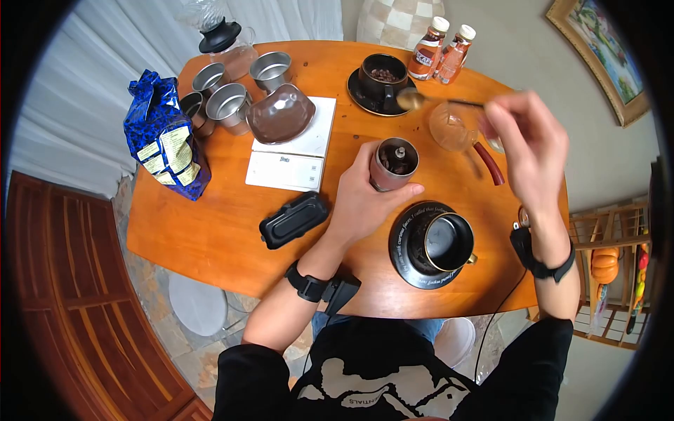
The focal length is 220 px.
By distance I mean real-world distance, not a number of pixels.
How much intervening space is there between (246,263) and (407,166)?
0.30 meters

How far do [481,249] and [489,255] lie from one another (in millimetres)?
26

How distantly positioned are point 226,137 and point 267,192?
0.16 m

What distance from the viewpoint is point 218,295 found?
59.6 cm

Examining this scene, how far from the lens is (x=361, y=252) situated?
0.35 m

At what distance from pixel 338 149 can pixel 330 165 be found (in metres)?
0.04

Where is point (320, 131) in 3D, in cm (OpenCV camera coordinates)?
(-2.7, -13.4, 34.8)

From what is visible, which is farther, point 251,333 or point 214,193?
point 214,193

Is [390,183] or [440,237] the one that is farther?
[440,237]

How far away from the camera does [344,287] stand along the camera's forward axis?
29.2 cm

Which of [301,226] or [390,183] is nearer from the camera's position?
[390,183]

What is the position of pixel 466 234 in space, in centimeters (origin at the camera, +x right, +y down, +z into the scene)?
(20.8, 3.9, 29.7)

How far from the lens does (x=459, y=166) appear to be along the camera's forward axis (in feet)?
1.19

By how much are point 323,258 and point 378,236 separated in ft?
0.39

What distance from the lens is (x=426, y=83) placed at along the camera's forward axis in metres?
0.40

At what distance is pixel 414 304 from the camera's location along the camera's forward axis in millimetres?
333

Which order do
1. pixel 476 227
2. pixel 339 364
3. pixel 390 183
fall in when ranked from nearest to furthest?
pixel 390 183 < pixel 339 364 < pixel 476 227

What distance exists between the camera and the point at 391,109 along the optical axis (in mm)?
368

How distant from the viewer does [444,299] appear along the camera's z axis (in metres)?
0.33

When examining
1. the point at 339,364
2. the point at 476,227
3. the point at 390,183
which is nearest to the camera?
the point at 390,183

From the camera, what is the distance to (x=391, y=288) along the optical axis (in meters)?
0.34

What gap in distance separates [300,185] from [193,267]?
270mm

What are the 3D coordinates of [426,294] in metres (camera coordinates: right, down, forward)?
(0.159, 0.147, 0.334)
